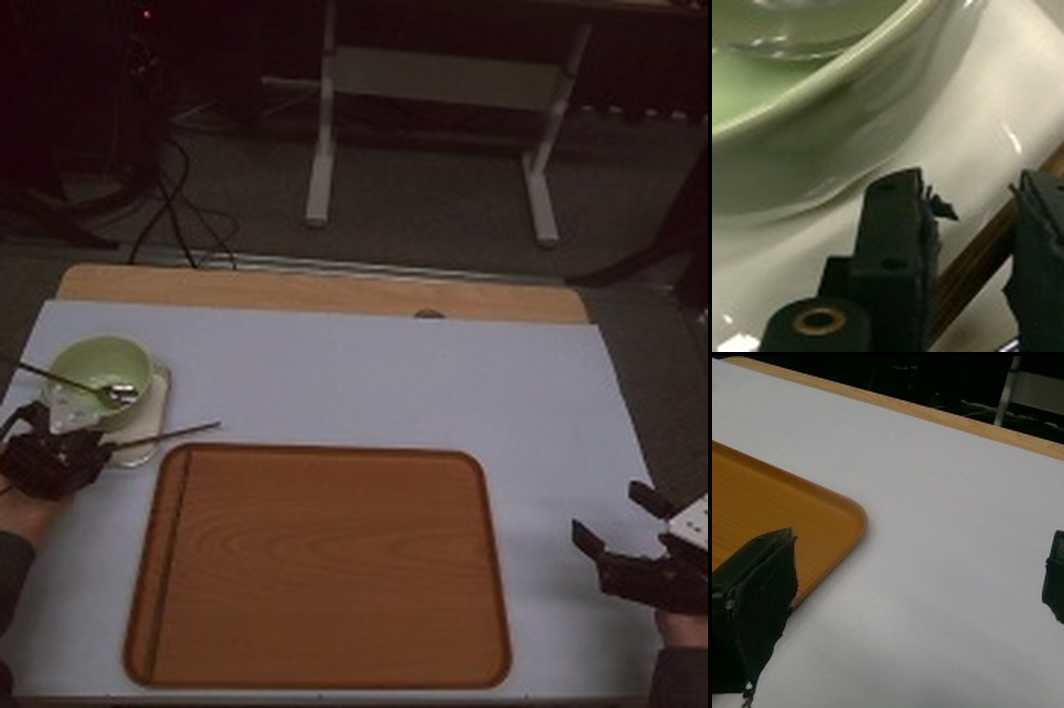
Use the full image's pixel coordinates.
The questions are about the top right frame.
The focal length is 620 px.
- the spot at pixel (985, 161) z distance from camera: 139 mm
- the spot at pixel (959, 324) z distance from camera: 122 mm
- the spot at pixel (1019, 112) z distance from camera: 142 mm
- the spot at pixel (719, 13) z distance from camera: 136 mm
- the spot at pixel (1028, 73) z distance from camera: 147 mm
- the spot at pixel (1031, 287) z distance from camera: 85 mm
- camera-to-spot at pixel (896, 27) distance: 77 mm
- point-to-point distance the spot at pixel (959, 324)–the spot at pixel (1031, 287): 40 mm
